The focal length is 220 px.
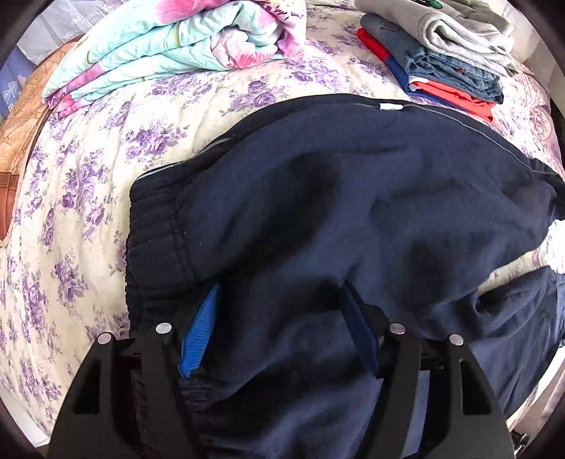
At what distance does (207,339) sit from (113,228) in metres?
0.121

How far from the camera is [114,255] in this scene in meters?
0.129

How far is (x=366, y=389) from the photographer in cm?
9.2

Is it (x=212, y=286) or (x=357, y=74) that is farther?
(x=357, y=74)

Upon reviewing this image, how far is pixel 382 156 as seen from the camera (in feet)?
0.419

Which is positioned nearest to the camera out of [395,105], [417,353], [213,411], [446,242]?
[417,353]

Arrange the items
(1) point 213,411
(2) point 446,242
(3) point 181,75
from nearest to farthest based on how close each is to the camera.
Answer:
(1) point 213,411 < (2) point 446,242 < (3) point 181,75

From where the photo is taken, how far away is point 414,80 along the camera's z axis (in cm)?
17.7

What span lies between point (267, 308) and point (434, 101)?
0.313 metres

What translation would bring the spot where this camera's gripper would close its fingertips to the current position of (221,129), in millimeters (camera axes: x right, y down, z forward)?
(-47, -118, 27)

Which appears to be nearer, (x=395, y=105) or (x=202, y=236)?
(x=202, y=236)

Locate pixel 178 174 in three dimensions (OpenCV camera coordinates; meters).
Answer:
(-0.064, -0.036, 0.122)

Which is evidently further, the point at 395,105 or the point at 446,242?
the point at 395,105

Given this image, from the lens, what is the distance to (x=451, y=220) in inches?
4.80

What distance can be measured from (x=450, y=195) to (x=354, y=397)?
0.508ft

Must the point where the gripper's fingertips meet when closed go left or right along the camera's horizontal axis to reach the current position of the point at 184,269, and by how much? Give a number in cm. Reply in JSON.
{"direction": "left", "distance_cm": 5.1}

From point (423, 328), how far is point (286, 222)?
11.3 centimetres

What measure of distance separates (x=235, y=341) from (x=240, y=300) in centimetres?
2.2

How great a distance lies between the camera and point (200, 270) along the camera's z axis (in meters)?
0.108

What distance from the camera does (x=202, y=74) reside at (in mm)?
183

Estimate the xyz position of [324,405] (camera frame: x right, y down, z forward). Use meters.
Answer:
(0.024, 0.093, 0.087)

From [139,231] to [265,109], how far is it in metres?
0.120

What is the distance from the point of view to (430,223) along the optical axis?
122 millimetres

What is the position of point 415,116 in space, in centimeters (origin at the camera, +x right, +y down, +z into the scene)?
(11.7, -10.0, 14.2)

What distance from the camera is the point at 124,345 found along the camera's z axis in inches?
2.48

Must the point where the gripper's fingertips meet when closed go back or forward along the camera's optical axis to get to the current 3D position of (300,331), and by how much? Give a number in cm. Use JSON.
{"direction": "back", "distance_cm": 2.7}

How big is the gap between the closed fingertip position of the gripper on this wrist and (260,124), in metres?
0.109
